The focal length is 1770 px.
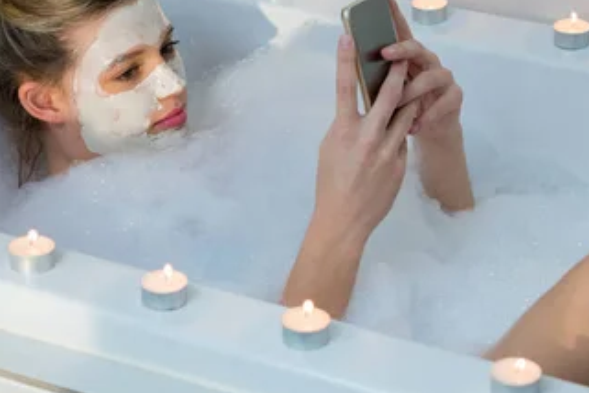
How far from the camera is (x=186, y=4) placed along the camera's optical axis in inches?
97.5

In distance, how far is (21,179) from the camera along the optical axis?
88.3 inches

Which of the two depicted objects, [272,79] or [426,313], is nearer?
[426,313]

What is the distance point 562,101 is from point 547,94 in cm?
2

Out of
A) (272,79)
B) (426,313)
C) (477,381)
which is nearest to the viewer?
(477,381)

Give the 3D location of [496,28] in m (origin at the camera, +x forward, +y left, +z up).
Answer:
(2.32, -0.26, 0.22)

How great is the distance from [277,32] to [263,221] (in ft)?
1.11

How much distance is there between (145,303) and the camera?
1.70 meters

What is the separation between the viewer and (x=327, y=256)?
189cm

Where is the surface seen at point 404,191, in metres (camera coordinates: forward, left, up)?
(2.18, -0.14, 0.01)

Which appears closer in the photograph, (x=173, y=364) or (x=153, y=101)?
(x=173, y=364)

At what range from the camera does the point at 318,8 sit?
2394 millimetres

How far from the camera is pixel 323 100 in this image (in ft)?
7.71

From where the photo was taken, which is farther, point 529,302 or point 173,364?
point 529,302

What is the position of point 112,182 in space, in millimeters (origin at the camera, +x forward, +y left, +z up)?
(2176, 223, 17)

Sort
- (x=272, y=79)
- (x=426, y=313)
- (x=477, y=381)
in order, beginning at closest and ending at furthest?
(x=477, y=381) < (x=426, y=313) < (x=272, y=79)

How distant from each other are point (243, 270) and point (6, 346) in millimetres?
444

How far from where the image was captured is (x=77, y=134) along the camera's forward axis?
7.09ft

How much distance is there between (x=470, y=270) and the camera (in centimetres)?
209

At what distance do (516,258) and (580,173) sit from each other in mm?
202

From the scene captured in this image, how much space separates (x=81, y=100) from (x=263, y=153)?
0.28 metres

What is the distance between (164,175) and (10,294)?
1.62 feet

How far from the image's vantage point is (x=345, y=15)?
1.85m
